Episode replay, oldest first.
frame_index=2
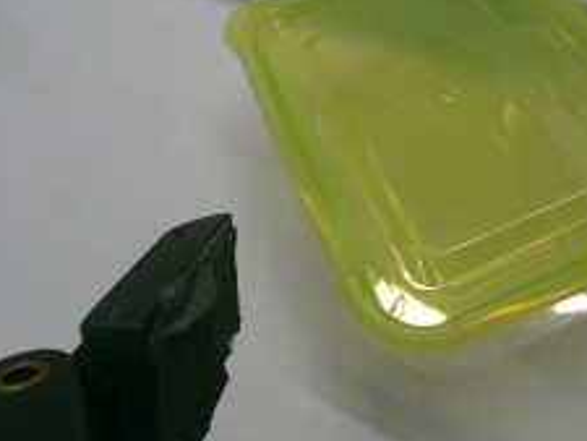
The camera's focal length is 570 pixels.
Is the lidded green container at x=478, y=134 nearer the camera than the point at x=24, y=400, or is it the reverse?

Going with the point at x=24, y=400.

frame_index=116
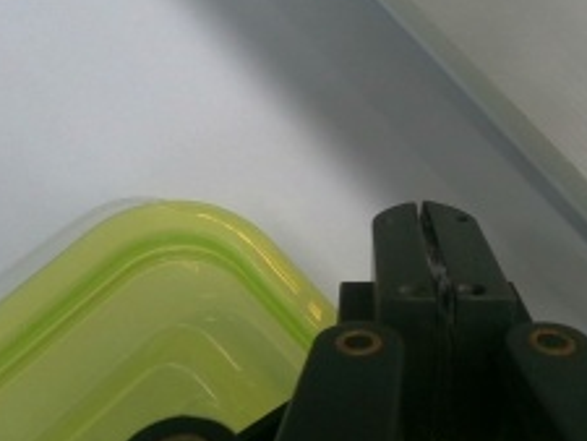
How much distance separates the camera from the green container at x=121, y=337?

The green container at x=121, y=337 sits about 0.153 metres away.

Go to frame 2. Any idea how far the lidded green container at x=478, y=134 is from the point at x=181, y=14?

It comes to 0.182 metres.

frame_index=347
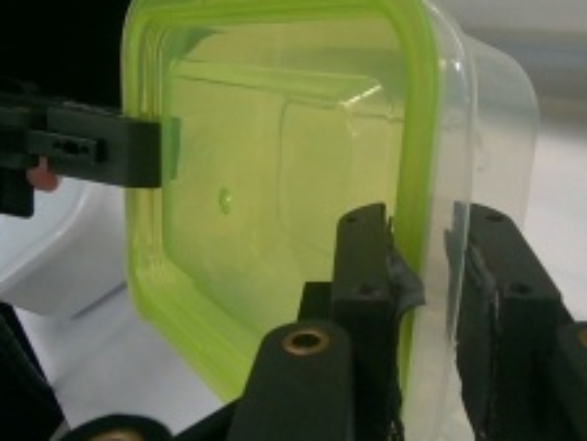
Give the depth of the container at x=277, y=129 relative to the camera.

Around 0.184 metres.

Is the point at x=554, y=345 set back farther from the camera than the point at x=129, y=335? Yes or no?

no

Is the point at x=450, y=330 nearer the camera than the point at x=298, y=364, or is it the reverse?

That's the point at x=298, y=364.

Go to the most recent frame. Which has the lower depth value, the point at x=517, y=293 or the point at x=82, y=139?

Going with the point at x=517, y=293.

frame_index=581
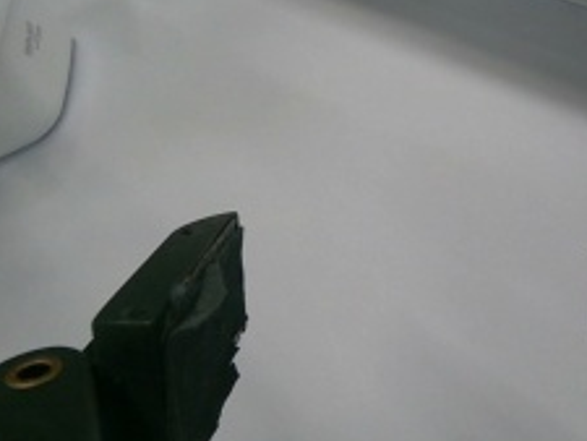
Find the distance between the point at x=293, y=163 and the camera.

0.273 metres, roughly.

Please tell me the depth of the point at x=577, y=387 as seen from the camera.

0.175 metres or so.

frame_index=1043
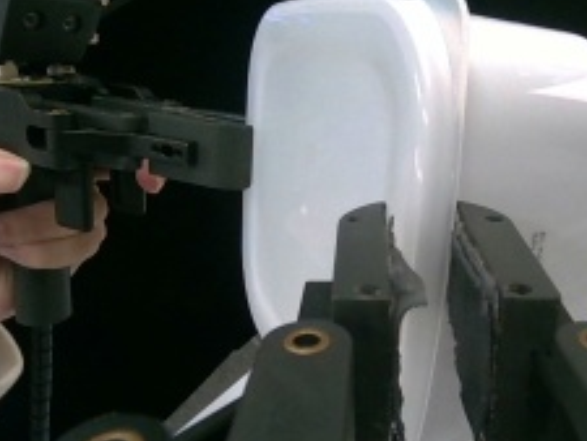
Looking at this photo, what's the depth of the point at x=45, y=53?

Maybe 0.255 metres.

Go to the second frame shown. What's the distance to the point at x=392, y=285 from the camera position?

Its depth is about 0.082 metres.

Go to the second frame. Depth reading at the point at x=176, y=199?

About 0.162 metres.

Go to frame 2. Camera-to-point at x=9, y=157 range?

It's about 0.286 metres away.

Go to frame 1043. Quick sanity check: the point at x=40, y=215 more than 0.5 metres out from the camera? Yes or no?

no

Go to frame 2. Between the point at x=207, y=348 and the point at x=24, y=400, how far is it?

approx 0.025 metres

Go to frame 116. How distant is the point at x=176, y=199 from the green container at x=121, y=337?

Somewhere around 0.039 metres.

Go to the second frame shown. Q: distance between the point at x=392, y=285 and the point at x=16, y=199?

It's about 0.120 metres.

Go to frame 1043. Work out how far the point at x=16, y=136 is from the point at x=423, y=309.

0.169 metres or so.

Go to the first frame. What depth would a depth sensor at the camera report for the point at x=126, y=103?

That's 0.287 metres.

